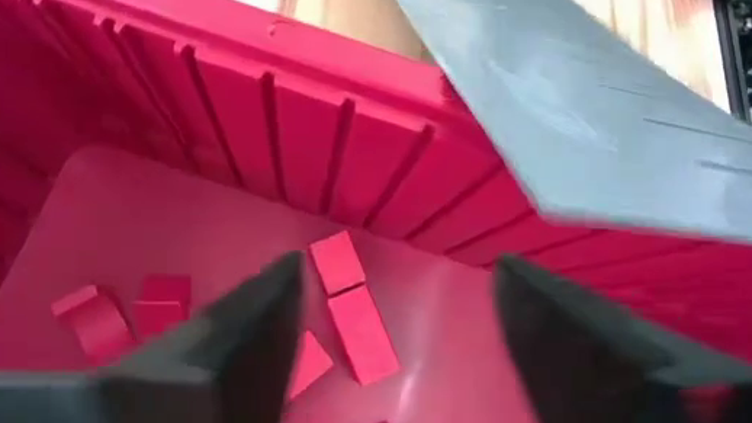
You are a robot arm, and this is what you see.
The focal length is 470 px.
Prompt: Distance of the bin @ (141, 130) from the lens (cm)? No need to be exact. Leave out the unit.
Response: 29

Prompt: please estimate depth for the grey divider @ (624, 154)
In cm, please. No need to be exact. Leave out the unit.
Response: 16

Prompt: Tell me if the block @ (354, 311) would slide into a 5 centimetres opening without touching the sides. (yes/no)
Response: Yes.

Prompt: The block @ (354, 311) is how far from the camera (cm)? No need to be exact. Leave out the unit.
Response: 32

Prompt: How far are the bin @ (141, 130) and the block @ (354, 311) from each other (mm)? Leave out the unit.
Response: 180

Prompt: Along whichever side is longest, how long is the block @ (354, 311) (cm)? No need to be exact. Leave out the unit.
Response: 6

